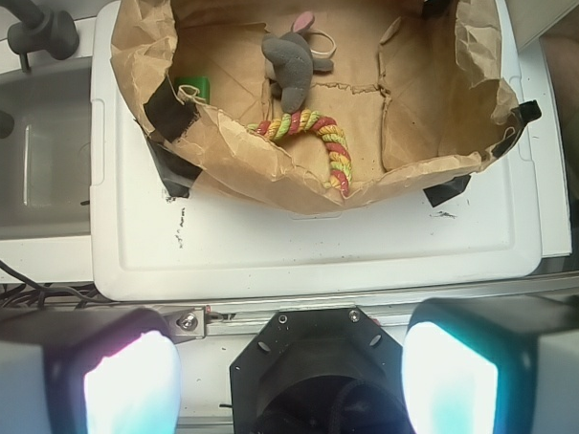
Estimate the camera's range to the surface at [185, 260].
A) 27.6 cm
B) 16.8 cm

A

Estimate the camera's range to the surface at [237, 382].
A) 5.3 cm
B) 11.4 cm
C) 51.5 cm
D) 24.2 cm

D

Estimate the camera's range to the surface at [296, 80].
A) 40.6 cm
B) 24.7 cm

B

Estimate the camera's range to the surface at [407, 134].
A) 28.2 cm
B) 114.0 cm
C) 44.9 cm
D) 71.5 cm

A

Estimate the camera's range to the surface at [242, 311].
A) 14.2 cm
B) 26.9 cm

B

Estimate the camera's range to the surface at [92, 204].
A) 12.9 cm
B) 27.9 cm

B

